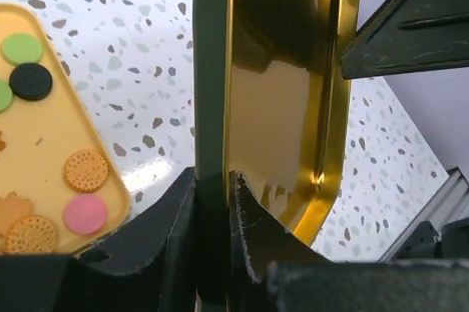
Prompt: Taking min over x of the image's centre point and the pink cookie at pixel (85, 210), which would be picked, the object or the centre?
A: the centre
B: the object
Response: B

Prompt: Should the operator aim the camera further right or left to push the pink cookie at pixel (85, 210) out of the frame sooner?
A: left
B: right
Response: B

